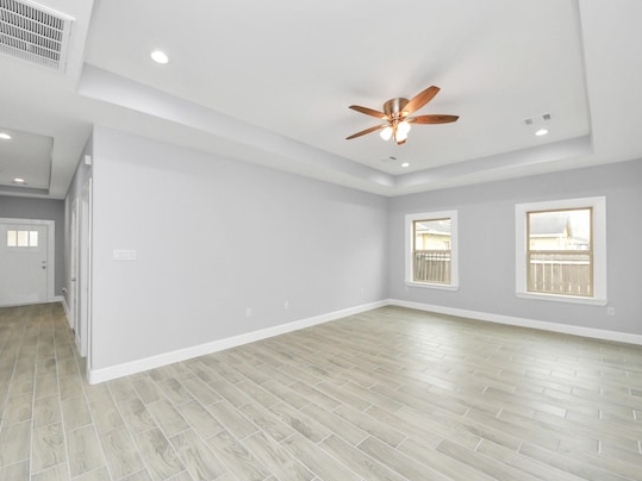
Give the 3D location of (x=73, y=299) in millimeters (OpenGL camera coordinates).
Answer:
(-3955, -935, -4555)

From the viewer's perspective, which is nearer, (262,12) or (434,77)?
(262,12)

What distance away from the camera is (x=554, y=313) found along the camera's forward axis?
4810mm

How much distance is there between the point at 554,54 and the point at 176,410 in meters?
4.14

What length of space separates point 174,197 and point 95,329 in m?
1.59

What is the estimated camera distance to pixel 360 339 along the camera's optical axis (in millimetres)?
4334

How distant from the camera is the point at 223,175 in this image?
3894 mm

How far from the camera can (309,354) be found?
3734mm

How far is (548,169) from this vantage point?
15.3ft

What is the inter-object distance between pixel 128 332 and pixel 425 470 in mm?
3012

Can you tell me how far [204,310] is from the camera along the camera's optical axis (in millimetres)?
3687

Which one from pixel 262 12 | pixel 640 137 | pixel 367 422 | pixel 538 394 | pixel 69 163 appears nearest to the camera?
pixel 262 12

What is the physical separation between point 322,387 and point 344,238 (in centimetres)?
332

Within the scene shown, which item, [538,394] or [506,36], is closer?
[506,36]

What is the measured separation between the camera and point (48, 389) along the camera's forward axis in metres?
2.69

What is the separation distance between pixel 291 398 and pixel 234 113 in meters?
3.00

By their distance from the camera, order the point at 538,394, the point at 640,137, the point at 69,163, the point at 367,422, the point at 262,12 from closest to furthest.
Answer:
1. the point at 262,12
2. the point at 367,422
3. the point at 538,394
4. the point at 640,137
5. the point at 69,163

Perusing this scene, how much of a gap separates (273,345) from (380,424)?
207 centimetres

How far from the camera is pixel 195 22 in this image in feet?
6.35

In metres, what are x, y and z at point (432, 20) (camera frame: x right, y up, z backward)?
(0.74, 1.46, -1.96)

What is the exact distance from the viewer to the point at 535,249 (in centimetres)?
513

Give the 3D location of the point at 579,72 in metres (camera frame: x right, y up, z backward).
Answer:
(2.19, 1.43, -2.55)
